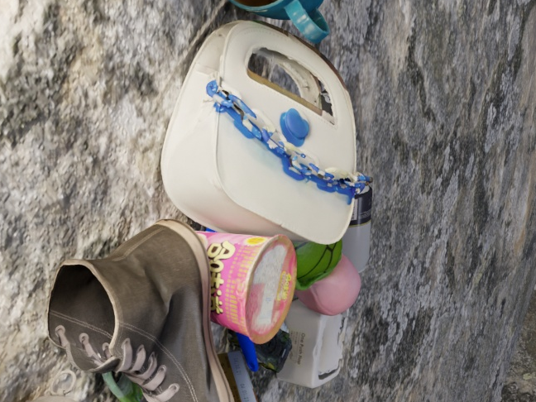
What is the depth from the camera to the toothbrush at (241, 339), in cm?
78.7
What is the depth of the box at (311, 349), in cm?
97.8
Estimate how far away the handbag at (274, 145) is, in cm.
69.3
